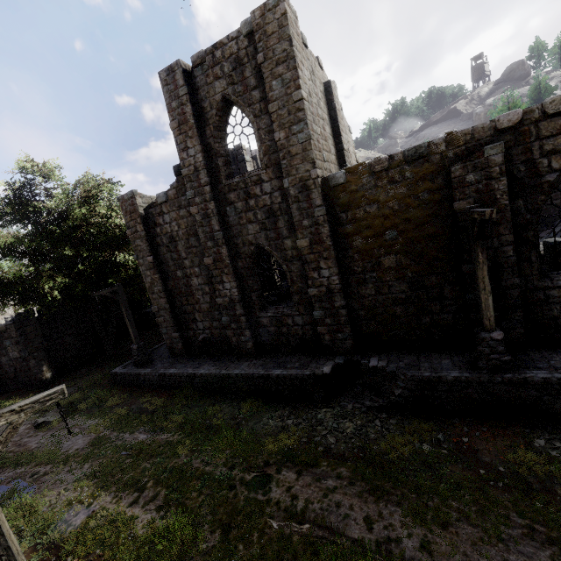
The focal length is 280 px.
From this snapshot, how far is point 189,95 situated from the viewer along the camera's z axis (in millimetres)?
11570

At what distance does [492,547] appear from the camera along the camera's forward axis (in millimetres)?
5199

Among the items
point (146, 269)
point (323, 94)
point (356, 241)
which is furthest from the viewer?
point (146, 269)

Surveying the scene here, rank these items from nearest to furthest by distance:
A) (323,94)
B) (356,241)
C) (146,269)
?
(356,241) < (323,94) < (146,269)

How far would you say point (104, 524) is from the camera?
24.1ft

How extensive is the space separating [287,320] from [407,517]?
24.9ft

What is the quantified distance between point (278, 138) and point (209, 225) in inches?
184

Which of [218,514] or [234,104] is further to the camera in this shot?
[234,104]

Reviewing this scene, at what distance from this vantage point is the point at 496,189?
8.09m

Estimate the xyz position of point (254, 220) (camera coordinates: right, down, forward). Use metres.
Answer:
(-1.09, -2.54, 11.88)

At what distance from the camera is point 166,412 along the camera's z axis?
39.4ft

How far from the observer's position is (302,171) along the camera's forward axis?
1027 centimetres

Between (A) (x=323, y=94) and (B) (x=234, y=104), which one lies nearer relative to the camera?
(B) (x=234, y=104)

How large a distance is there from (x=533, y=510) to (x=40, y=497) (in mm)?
13099

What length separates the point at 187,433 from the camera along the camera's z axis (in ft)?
33.2

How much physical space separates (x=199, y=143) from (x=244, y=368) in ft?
32.3

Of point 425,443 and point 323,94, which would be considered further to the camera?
point 323,94

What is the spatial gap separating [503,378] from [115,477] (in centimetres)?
1195

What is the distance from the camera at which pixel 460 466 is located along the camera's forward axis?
6918 mm

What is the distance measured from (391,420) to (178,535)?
6472 mm

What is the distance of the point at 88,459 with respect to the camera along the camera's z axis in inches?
393

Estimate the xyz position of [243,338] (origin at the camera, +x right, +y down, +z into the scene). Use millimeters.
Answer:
(-1770, 2770, 13328)

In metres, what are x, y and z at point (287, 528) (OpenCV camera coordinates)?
(0.17, 5.59, 6.33)
